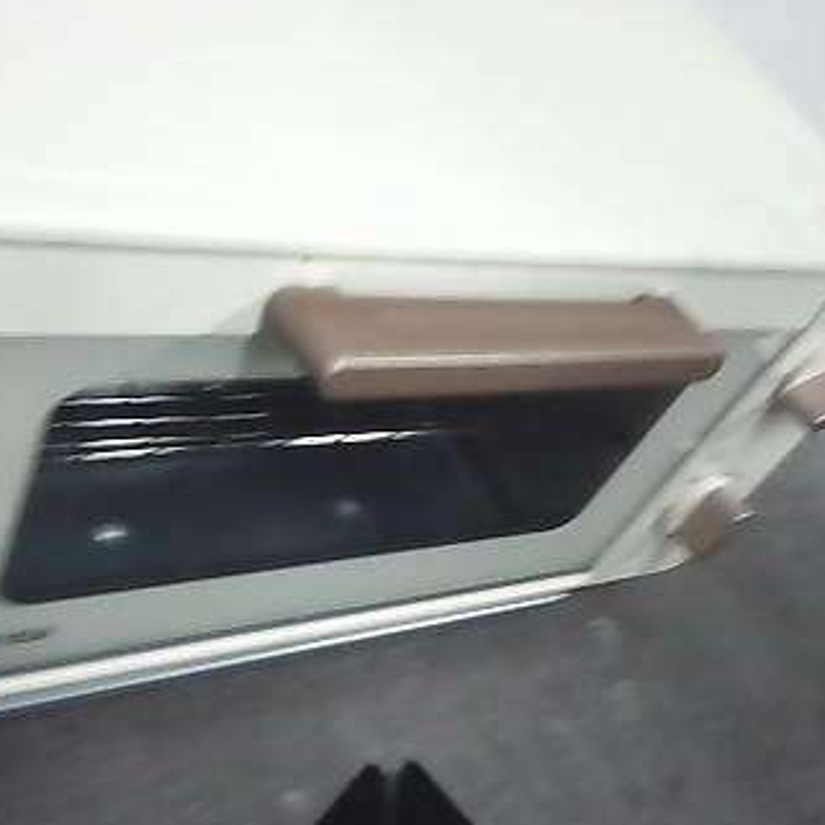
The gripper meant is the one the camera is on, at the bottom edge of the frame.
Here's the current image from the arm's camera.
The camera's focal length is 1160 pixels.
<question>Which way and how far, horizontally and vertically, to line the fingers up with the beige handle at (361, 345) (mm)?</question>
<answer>Left 8mm, then up 16mm</answer>
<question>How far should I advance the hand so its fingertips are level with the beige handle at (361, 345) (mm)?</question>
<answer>Approximately 148mm</answer>
